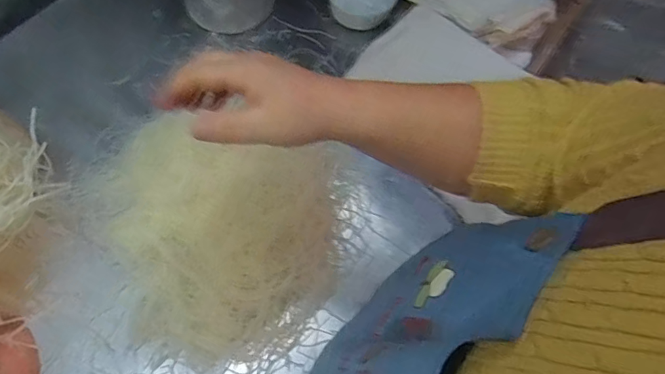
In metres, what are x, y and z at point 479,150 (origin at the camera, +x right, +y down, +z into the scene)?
(0.106, -0.027, 0.340)

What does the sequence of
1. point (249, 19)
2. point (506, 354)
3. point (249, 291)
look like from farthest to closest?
point (249, 19) → point (249, 291) → point (506, 354)

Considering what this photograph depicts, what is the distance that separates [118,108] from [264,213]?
0.313m

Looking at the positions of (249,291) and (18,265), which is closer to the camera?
(249,291)

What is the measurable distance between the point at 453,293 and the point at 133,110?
57.8 centimetres

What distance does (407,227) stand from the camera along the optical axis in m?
0.631

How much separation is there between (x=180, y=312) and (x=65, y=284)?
6.87 inches

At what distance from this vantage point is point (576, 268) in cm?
21.4

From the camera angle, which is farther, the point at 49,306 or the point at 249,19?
the point at 249,19

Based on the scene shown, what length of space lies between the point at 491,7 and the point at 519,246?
590mm

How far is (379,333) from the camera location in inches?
12.12

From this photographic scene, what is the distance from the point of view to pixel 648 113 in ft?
0.871

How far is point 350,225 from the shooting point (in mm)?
626

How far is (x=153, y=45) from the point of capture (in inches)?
28.76

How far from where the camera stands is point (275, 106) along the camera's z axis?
29.8 cm

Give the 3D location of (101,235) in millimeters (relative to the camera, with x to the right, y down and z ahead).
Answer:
(-313, 66, 571)

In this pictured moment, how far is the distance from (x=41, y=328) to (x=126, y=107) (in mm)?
336

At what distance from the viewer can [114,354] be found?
53.1cm

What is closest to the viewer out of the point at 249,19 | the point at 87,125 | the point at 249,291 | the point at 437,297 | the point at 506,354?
the point at 506,354

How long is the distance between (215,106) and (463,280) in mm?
228

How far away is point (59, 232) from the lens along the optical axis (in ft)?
1.979

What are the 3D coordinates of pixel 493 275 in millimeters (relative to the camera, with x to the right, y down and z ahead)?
(86, 48, 256)
